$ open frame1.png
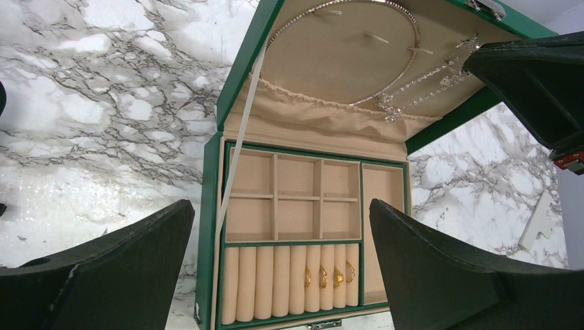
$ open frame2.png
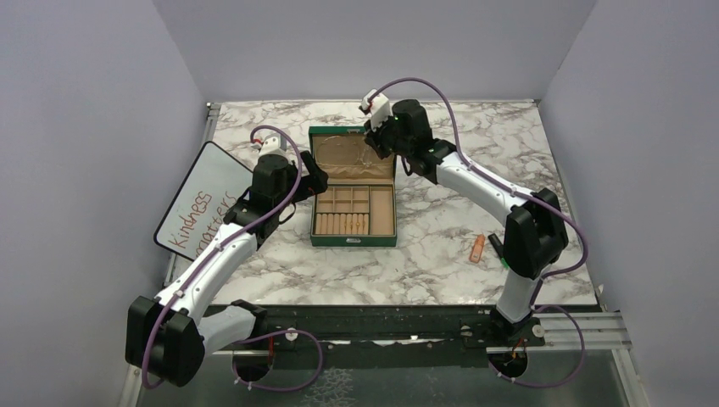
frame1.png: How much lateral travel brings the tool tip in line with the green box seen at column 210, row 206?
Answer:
left: 0.065 meters
